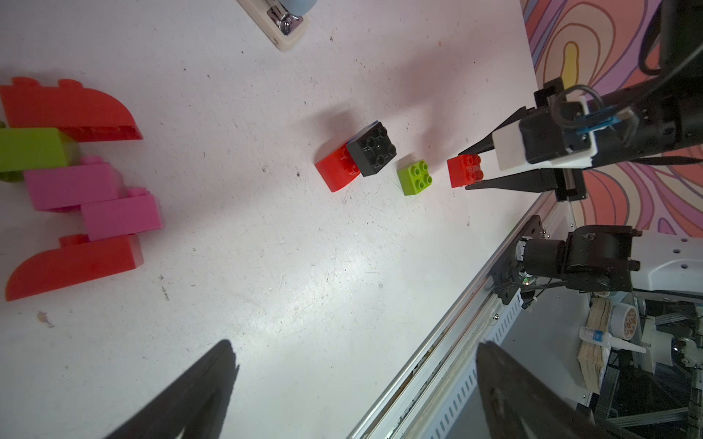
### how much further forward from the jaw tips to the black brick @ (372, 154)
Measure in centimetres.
15.1 cm

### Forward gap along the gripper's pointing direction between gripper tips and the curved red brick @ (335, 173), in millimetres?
165 mm

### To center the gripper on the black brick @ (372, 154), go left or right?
Right

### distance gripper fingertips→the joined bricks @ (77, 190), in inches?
6.4 in

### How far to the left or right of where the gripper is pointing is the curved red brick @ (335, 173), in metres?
Left: 0.016 m

